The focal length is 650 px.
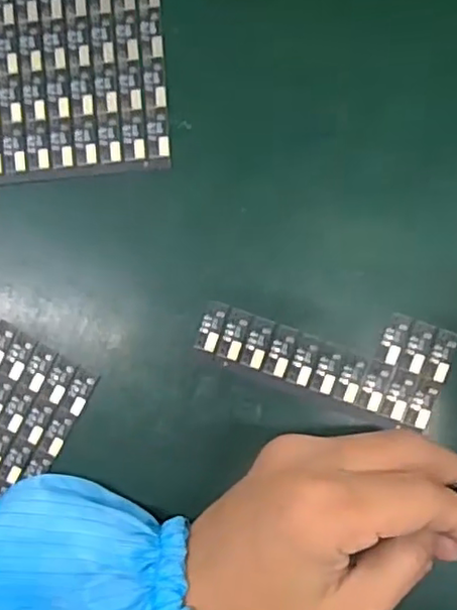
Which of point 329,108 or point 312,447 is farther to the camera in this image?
point 329,108

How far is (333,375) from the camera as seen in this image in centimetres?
26.9

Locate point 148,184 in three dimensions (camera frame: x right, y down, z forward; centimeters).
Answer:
(-3.4, -4.8, 28.3)

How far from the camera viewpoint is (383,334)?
10.64 inches

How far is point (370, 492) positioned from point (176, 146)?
0.542ft

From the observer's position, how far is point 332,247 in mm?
280

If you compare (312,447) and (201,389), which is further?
(201,389)

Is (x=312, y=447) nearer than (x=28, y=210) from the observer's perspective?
Yes

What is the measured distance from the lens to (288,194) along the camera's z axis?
0.284 m

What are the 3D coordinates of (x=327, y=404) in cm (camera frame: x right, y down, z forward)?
(4.1, 4.2, 26.8)

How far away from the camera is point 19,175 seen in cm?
28.8

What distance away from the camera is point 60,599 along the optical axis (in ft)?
0.696

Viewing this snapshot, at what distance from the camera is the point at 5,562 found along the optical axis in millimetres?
216

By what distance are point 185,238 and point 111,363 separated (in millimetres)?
61

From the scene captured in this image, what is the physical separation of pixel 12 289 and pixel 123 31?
116 mm

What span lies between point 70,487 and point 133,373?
0.056 meters

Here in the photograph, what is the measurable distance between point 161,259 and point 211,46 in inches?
3.51

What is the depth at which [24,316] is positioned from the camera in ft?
0.917

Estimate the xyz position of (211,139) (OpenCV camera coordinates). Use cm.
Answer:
(-0.8, -6.6, 28.6)

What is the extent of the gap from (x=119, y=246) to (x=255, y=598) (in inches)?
6.11

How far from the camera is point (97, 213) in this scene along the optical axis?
28.3 cm
